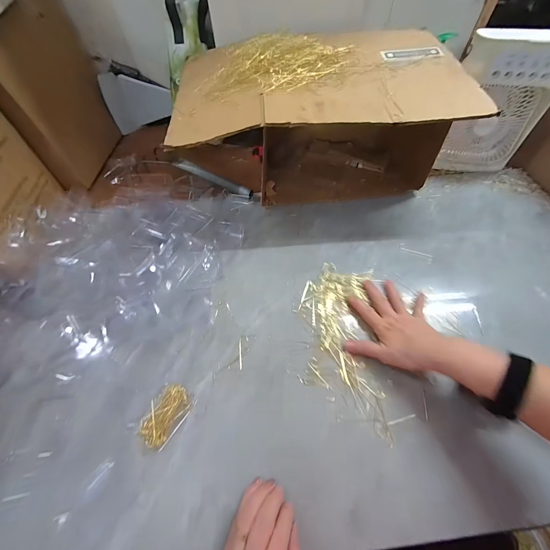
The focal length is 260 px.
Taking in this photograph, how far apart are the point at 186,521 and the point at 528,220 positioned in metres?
0.79

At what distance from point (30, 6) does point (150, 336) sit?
0.72 m

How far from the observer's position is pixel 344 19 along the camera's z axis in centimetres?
55.8

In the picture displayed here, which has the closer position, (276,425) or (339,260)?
(276,425)

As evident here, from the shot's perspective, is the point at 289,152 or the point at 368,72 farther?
the point at 289,152

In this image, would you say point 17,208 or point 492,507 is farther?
point 17,208

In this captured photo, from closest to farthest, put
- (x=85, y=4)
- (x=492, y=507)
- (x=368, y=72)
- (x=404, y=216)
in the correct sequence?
(x=492, y=507) < (x=368, y=72) < (x=404, y=216) < (x=85, y=4)

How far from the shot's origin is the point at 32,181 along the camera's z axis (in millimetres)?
547

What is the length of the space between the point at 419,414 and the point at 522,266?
1.225 ft

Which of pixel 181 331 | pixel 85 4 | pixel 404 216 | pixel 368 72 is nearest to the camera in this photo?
pixel 181 331

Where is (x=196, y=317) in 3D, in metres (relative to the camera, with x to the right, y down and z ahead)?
(-0.134, 0.072, 0.443)

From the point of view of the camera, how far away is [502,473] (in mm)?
305

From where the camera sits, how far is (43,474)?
326mm

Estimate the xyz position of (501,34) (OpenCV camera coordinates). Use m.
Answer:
(0.423, -0.450, 0.487)

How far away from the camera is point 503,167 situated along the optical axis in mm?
653

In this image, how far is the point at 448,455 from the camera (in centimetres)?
31.8

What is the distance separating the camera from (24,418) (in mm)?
361

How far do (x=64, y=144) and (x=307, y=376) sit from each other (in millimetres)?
738

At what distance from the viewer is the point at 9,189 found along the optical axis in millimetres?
496

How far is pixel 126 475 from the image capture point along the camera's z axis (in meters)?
0.32

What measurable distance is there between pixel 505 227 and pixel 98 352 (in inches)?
31.16

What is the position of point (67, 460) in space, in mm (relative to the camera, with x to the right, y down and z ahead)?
(-266, 238, 334)

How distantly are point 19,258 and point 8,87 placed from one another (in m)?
0.34
